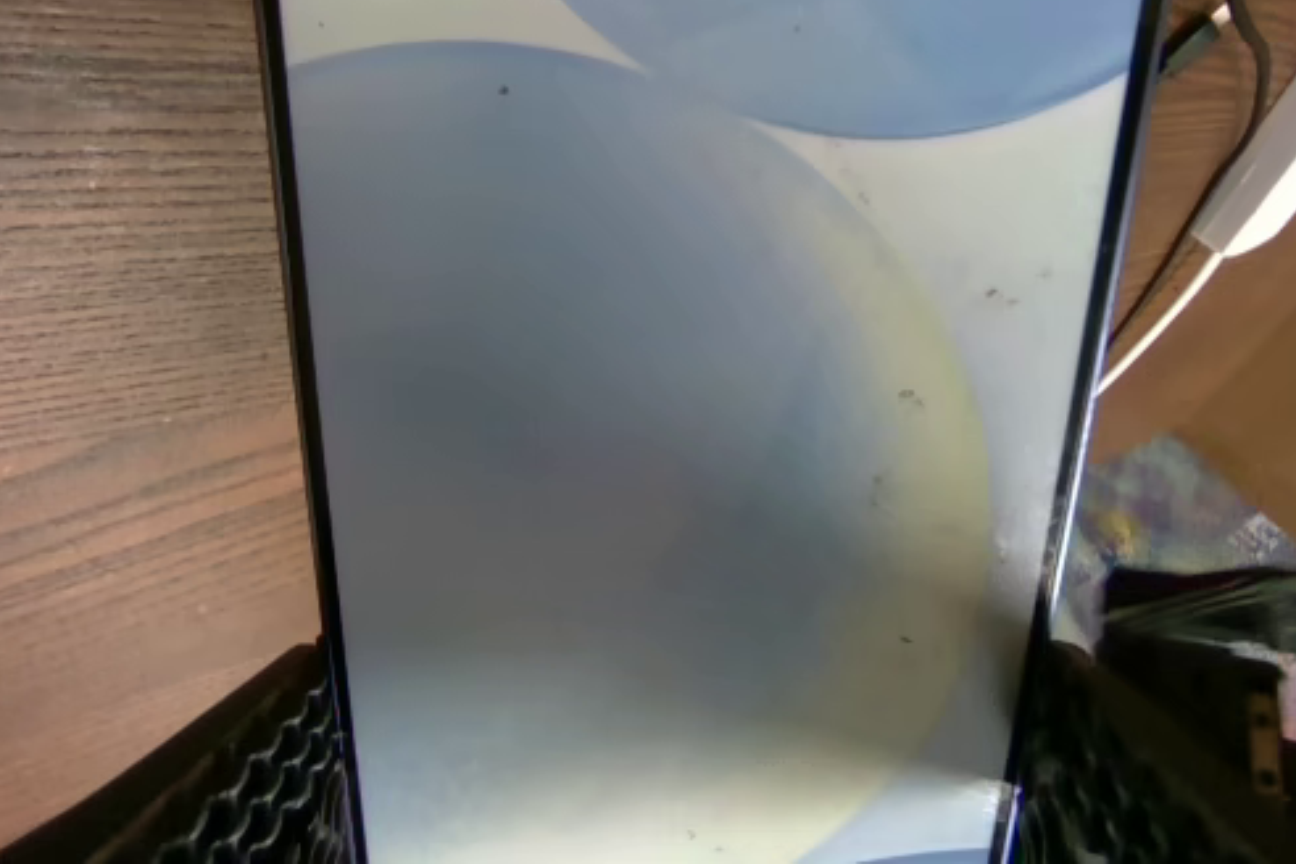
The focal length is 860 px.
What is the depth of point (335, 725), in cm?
9.1
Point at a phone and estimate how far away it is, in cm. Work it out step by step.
Position in the image: (707, 156)
Endpoints: (298, 389), (1089, 389)
Apparent span = 1089 - 298 = 791 px
Physical span ≈ 7.5 cm
Distance = focal length * physical span / apparent span = 860 * 7.5 / 791 = 8.2 cm
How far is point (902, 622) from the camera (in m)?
0.089
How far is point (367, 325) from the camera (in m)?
0.078
